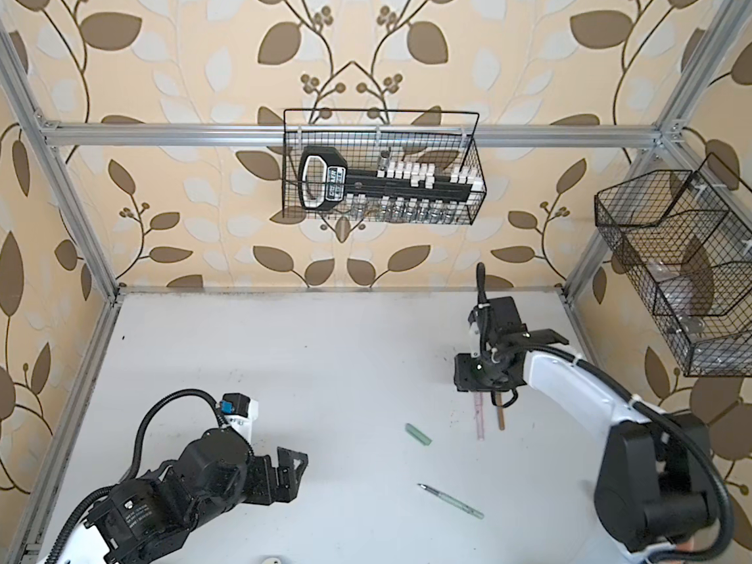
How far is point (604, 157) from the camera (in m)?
0.985
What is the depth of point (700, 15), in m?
0.788
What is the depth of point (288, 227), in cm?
111.9
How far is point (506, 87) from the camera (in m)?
0.877
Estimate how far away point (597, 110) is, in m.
0.909
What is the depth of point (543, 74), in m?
0.861
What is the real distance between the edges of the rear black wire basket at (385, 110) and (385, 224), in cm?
22.8
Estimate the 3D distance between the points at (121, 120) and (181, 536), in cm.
79.2
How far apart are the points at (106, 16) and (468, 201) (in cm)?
68.4
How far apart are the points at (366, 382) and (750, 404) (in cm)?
61.1
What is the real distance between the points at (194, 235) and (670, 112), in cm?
97.6
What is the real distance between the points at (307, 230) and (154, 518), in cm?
78.1
